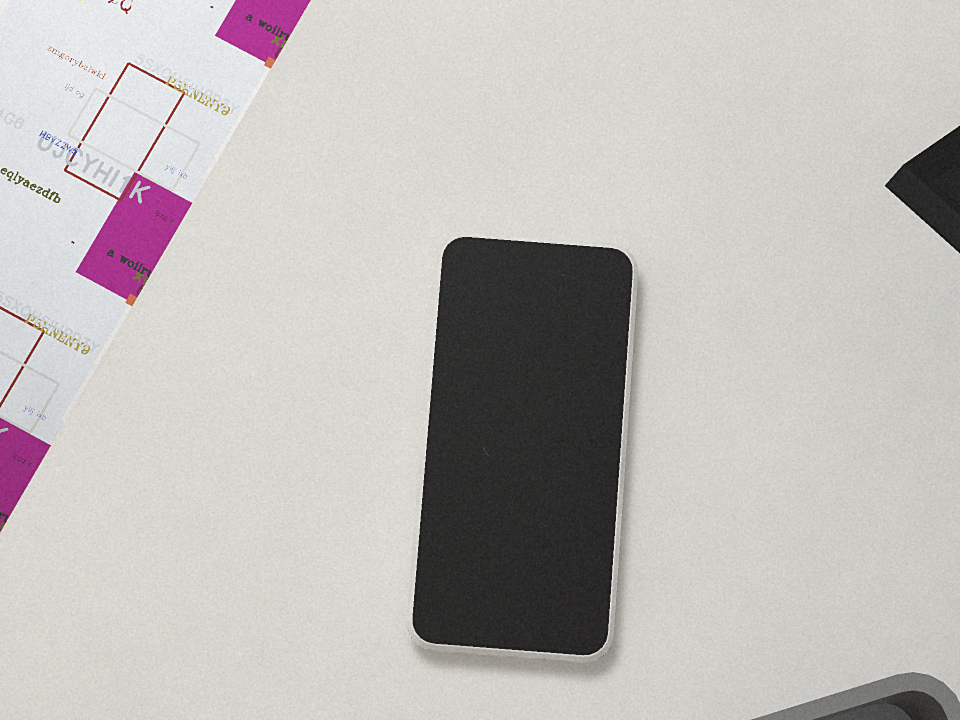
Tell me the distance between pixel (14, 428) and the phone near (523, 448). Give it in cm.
I get 74 cm.

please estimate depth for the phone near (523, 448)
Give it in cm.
The phone near (523, 448) sits about 90 cm away.

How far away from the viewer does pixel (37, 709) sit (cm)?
Somewhere near 89 cm.

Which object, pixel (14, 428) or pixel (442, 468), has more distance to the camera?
It would be pixel (14, 428).

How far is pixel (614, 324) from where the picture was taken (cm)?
About 91 cm.

